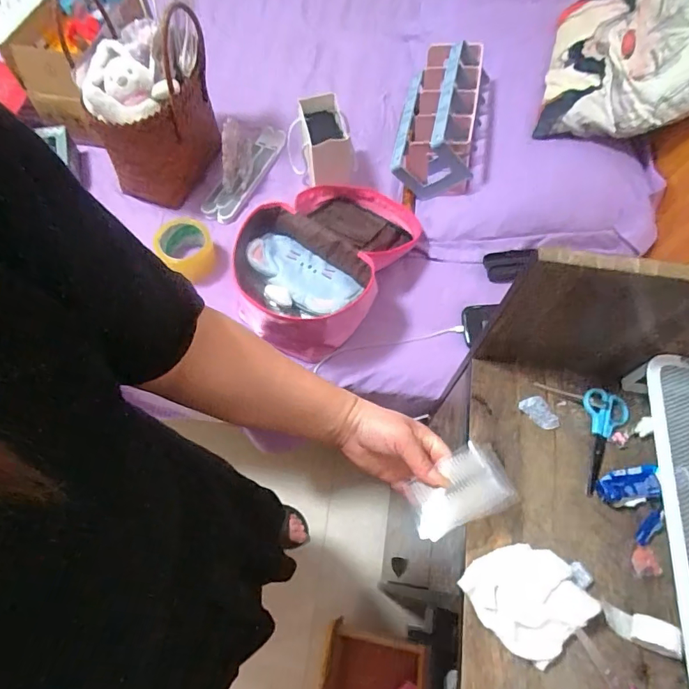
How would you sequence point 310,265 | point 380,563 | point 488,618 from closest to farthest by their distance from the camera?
point 488,618, point 310,265, point 380,563

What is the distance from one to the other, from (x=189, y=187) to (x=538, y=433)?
2.512 ft

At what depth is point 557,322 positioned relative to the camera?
0.45 meters

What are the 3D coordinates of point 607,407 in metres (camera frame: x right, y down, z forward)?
(0.290, 0.069, 0.502)

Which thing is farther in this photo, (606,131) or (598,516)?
(606,131)

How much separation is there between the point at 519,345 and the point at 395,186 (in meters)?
0.55

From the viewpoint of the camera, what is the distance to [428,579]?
1123 mm

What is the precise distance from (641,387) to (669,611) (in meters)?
0.23

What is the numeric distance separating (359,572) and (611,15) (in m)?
1.31

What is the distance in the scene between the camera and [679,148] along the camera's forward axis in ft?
2.58

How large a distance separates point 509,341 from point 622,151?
1.934 feet

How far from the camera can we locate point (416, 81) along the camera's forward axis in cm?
96.8

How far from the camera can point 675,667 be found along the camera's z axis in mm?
401

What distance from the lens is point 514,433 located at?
1.621 feet

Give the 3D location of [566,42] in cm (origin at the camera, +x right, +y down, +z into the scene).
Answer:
(43.3, -58.9, 91.4)

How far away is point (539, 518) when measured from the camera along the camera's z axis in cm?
45.5

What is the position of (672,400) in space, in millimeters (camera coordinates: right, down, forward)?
(335, 58, 467)

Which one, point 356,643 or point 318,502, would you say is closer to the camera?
point 356,643

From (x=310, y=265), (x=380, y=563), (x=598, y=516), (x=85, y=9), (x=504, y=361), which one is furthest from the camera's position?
(x=380, y=563)

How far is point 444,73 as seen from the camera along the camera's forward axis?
2.915ft

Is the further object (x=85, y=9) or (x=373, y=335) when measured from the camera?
(x=85, y=9)

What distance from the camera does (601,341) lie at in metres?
0.47

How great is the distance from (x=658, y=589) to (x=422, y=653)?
63.6cm
